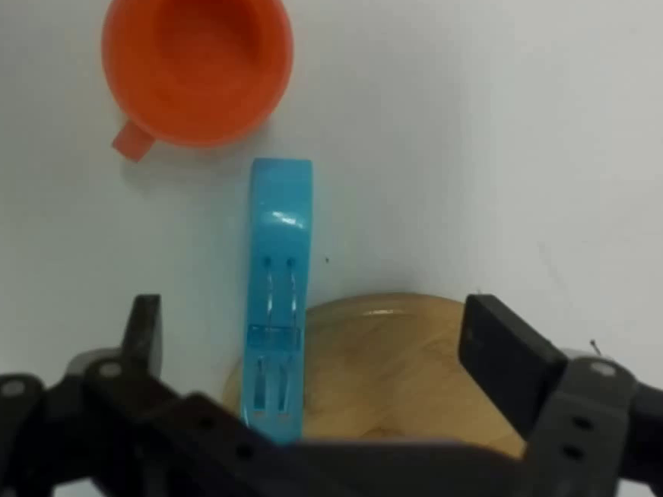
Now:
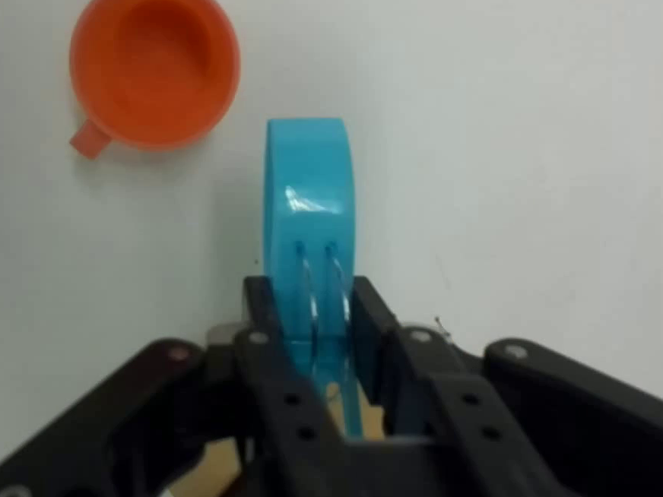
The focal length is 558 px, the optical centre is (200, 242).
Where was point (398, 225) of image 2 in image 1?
[487, 212]
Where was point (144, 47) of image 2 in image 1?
[186, 34]
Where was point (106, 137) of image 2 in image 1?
[149, 138]
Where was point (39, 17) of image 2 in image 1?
[74, 12]
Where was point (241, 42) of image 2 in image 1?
[295, 19]
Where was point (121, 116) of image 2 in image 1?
[164, 113]
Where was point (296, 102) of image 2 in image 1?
[362, 80]
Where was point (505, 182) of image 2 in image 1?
[620, 155]
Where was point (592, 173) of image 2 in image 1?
out of view
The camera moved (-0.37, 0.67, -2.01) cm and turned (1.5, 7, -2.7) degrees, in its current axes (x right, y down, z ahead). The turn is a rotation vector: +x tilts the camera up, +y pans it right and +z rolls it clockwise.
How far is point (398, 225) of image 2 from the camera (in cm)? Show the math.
Same point in image 1: (487, 212)
Lens distortion: small
Without the rotation = (487, 212) rotated by (-1.5, -7, 2.7) degrees = (406, 239)
Disparity in y = 239 - 225 = 14 px
Pixels from centre = 239 - 242 = -3 px
Depth = (focal length * move down - pixels from centre * move ahead) / disparity = (558 * 0.67 - (-3) * (-2.01)) / 14 = (373.86 - 6.03) / 14 = 367.83 / 14 = 26.3 cm
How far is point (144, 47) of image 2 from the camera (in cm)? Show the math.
Same point in image 1: (186, 34)
Lens distortion: small
Without the rotation = (186, 34) rotated by (-1.5, -7, 2.7) degrees = (127, 47)
Disparity in x = 127 - 144 = -17 px
Pixels from centre = 127 - 200 = -73 px
Depth = (focal length * move right - pixels from centre * move ahead) / disparity = (558 * (-0.37) - (-73) * (-2.01)) / (-17) = (-206.46 - 146.73) / (-17) = -353.19 / (-17) = 20.8 cm
